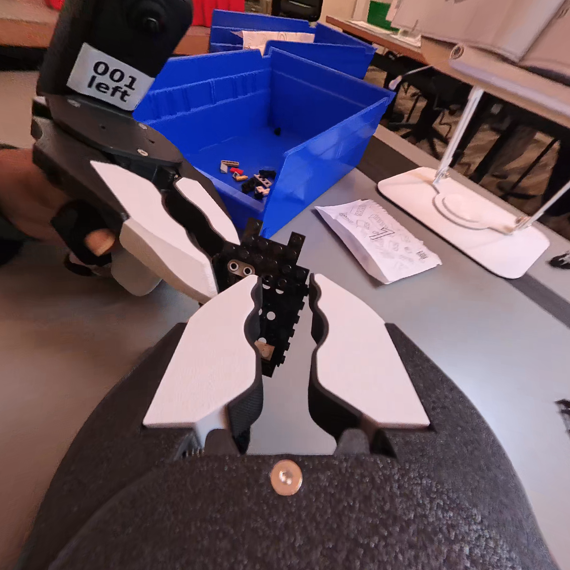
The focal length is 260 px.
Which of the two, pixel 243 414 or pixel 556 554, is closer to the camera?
pixel 243 414

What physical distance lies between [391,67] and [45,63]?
2067 millimetres

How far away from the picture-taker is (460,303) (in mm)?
277

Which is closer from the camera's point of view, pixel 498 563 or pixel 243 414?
pixel 498 563

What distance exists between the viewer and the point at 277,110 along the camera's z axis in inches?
18.43

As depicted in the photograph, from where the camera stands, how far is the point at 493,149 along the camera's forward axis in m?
1.528

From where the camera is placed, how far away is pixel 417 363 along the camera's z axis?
0.077 metres

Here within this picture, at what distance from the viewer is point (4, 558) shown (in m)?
0.119

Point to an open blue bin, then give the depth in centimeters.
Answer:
(311, 171), 27.5 centimeters

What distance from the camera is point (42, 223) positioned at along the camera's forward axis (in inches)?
7.04

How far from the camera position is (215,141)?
0.404 meters

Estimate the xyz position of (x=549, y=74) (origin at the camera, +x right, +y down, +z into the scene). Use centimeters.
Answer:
(24.4, -19.2, 24.7)

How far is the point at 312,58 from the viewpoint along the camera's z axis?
0.516 m

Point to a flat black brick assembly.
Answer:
(268,253)

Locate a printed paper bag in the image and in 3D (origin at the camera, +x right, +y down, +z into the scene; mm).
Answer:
(375, 239), at (109, -53, 314)

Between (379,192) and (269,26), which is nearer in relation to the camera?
(379,192)

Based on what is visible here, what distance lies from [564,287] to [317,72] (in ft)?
1.464

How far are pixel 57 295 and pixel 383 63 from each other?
217.9 centimetres

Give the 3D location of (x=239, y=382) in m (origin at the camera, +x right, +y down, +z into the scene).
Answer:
(-0.012, 0.028, 0.072)

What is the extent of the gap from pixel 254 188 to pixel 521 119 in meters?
1.596
